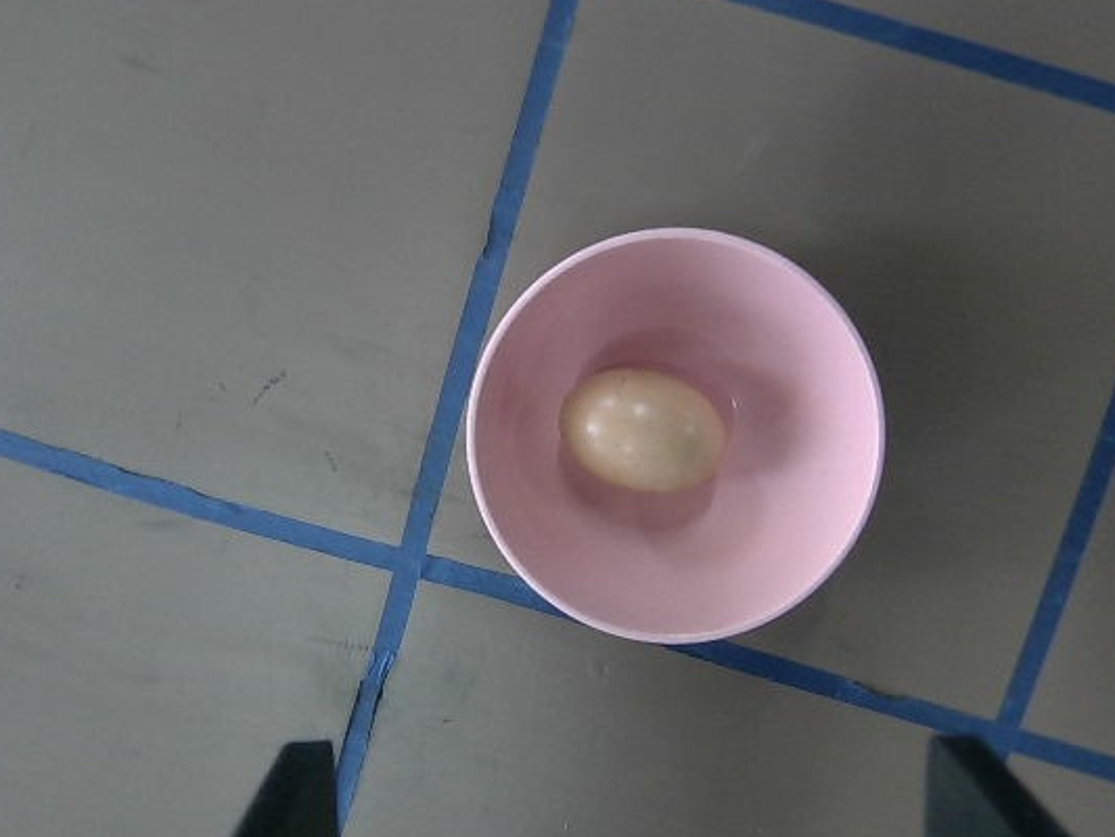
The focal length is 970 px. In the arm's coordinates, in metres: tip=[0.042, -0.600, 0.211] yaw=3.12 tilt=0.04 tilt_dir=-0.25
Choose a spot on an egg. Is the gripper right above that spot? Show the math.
Egg: pixel (639, 425)
Going straight down, the gripper lands at: (601, 514)
Error right in the image ≈ 0.013 m
Error up in the image ≈ 0.036 m
Image right, in the arm's axes = (cos(yaw), sin(yaw)) = (cos(3.12), sin(3.12)) = (-1.000, 0.022)
Image up, in the arm's axes = (-sin(yaw), cos(yaw)) = (-0.022, -1.000)
Move = error right · image right + error up · image up = 0.013 · (-1.000, 0.022) + 0.036 · (-0.022, -1.000) = (-0.014, -0.036) m
Target = tip + move = (0.042, -0.600) + (-0.014, -0.036) = (0.028, -0.636) m
Length of the move = √((-0.014)² + (-0.036)²) = 0.039 m
Lined up (within 0.02 m)? 0.039 ≥ 0.02, so no
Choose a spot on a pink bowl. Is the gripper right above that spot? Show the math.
Pink bowl: pixel (703, 306)
Going straight down, the gripper lands at: (601, 514)
Error right in the image ≈ 0.036 m
Error up in the image ≈ 0.077 m
Image right, in the arm's axes = (cos(yaw), sin(yaw)) = (cos(3.12), sin(3.12)) = (-1.000, 0.022)
Image up, in the arm's axes = (-sin(yaw), cos(yaw)) = (-0.022, -1.000)
Move = error right · image right + error up · image up = 0.036 · (-1.000, 0.022) + 0.077 · (-0.022, -1.000) = (-0.038, -0.076) m
Target = tip + move = (0.042, -0.600) + (-0.038, -0.076) = (0.004, -0.676) m
Length of the move = √((-0.038)² + (-0.076)²) = 0.085 m
Lined up (within 0.02 m)? 0.085 ≥ 0.02, so no
